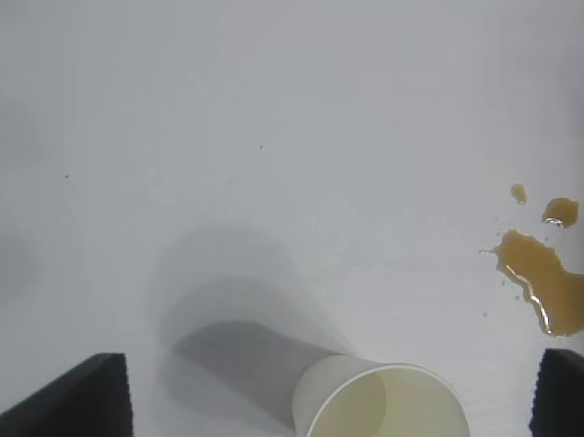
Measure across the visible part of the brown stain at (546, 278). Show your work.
True span ≈ 7.3 cm
Edges: (513, 231), (583, 328)
Span in the image = √((583 - 513)² + (328 - 231)²) = 120 px
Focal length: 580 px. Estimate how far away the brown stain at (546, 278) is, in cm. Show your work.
Depth = focal length · true span / span in the image = 580 · 7.3 / 120 = 35.3 cm
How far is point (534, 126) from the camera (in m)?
0.344
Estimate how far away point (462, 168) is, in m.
0.333
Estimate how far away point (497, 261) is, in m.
0.338
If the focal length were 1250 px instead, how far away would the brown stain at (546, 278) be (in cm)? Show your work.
Depth = focal length · true span / span in the image = 1250 · 7.3 / 120 = 76.0 cm
